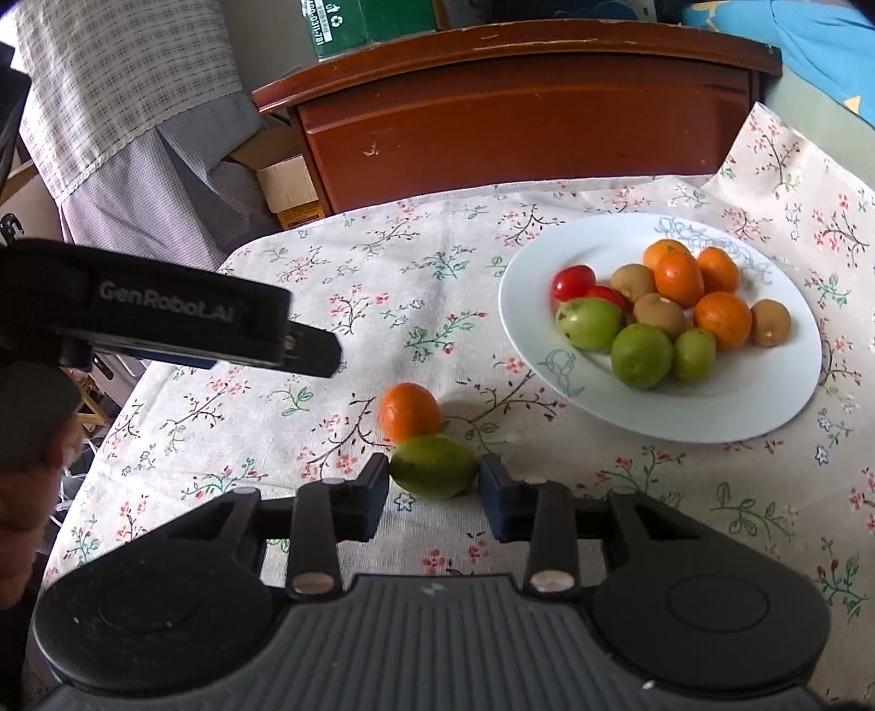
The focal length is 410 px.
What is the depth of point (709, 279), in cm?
19.7
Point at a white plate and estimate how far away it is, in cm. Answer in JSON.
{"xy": [754, 391], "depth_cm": 15.4}
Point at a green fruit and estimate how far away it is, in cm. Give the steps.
Location: (430, 465)
Opposite edges: (396, 448), (468, 486)
Span in pixels = sqrt((468 - 396)**2 + (486 - 448)**2) = 81 px
Physical span ~ 2.9 cm
Distance = focal length * physical span / span in pixels = 410 * 2.9 / 81 = 14.7 cm
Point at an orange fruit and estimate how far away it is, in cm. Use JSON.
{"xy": [721, 314], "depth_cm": 16.7}
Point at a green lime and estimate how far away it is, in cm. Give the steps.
Location: (590, 324)
Opposite edges: (587, 350), (591, 297)
Span in pixels = sqrt((591 - 587)**2 + (350 - 297)**2) = 53 px
Physical span ~ 2.6 cm
Distance = focal length * physical span / span in pixels = 410 * 2.6 / 53 = 20.1 cm
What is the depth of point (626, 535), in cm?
6.8
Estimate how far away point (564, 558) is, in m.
0.065
